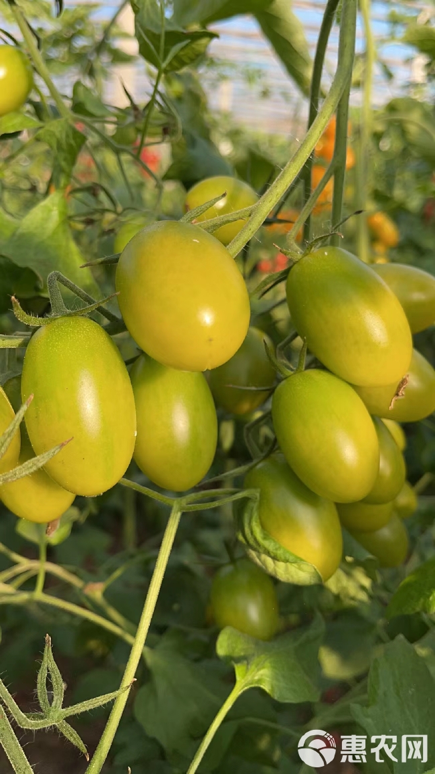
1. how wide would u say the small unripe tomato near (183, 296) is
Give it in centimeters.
About 2.8 cm
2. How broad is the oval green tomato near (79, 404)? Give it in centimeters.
About 2.4 cm
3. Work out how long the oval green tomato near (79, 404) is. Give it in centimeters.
About 4.0 cm
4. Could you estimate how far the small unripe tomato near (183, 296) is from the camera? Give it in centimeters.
About 22.7 cm
